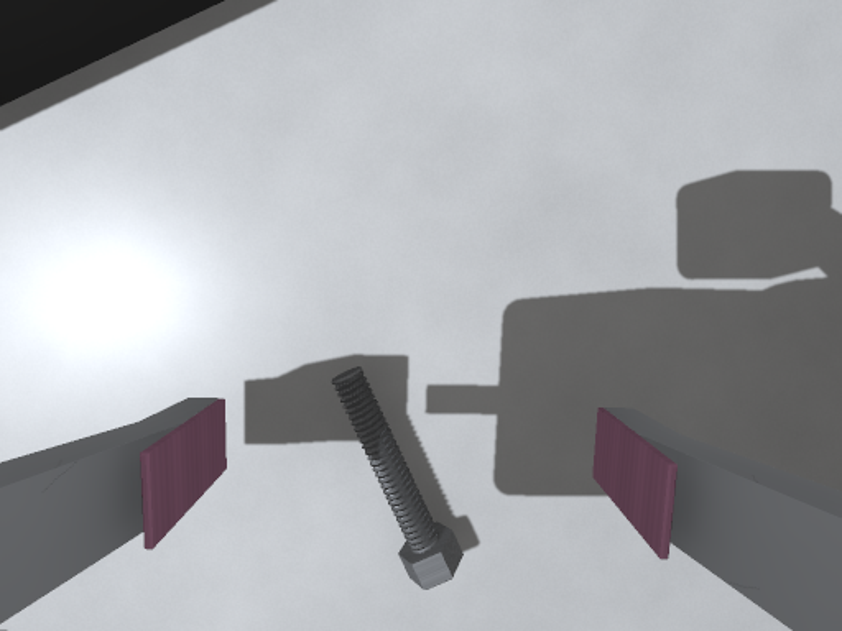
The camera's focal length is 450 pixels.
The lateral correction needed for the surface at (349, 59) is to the left.
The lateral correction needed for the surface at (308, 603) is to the left.
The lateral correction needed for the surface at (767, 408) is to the right.
